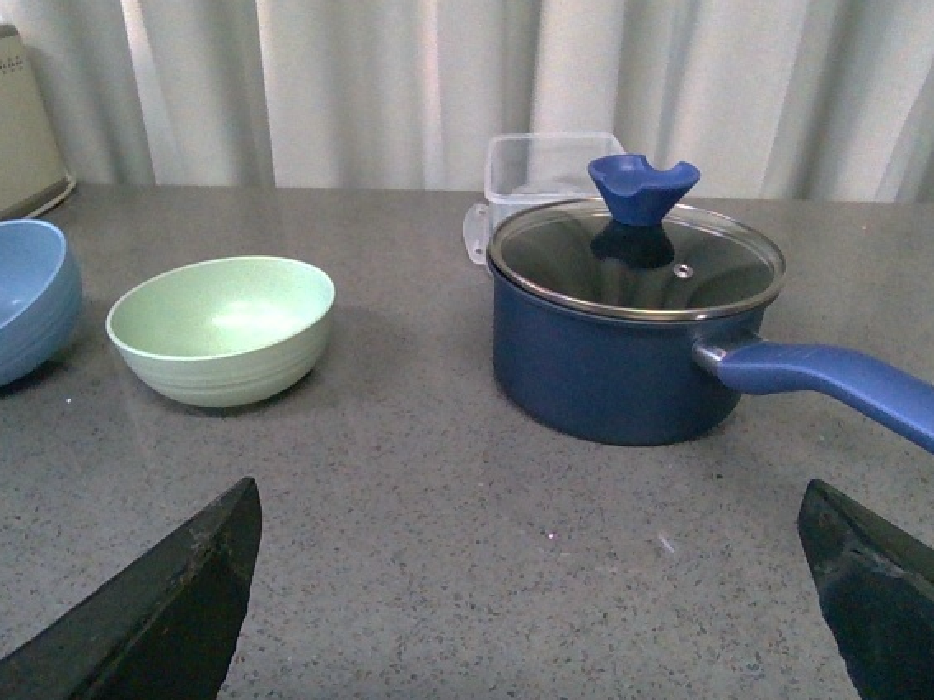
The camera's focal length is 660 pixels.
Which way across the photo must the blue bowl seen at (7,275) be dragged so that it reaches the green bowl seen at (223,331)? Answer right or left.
right

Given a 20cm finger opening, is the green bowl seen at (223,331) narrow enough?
yep

